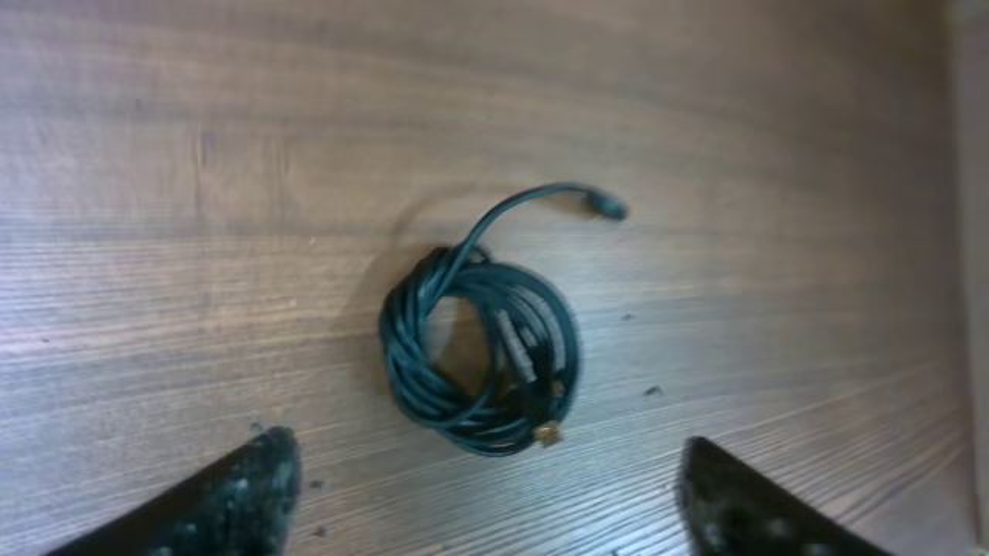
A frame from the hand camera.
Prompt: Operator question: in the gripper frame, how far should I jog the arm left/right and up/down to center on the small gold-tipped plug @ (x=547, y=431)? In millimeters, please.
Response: 29 millimeters to the right / 125 millimeters down

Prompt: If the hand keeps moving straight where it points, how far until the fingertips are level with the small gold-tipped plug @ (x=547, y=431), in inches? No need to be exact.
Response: 6 inches

